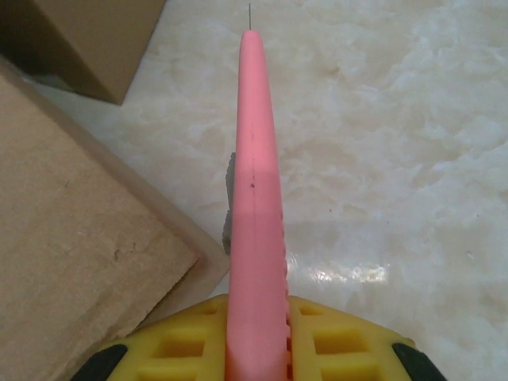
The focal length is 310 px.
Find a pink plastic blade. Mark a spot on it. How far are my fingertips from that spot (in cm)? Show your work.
Where the fingertips would meet: pixel (256, 311), depth ~ 9.3 cm
Pink plastic blade: pixel (256, 356), depth ~ 6.0 cm
Ahead = object depth - fingertip depth = 6.0 - 9.3 = -3.3 cm
Right of the fingertips ~ 0.0 cm
Down from the fingertips ~ -0.4 cm
Straight-line distance = sqrt(ahead**2 + right**2 + down**2) = sqrt((-3.3)**2 + 0.0**2 + (-0.4)**2) = 3.3 cm
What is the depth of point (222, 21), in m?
0.27
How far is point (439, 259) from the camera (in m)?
0.23
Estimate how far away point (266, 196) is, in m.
0.08
